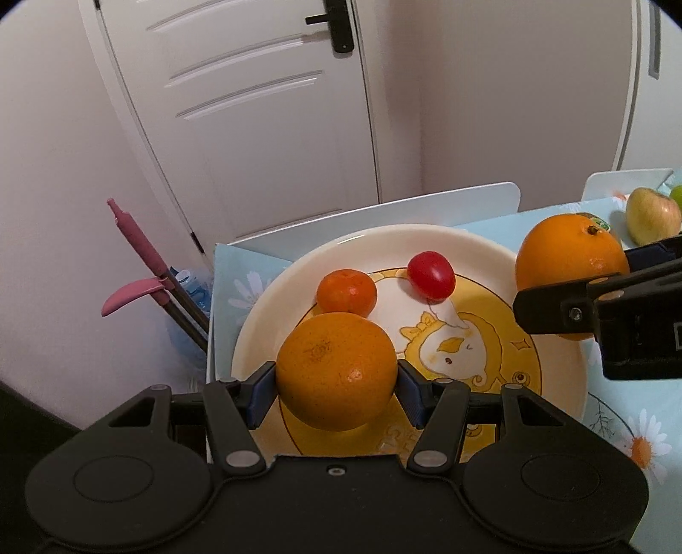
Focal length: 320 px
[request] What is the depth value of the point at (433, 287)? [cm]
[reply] 20.3
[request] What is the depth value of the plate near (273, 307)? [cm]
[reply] 20.3
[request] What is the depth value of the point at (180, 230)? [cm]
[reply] 115.0
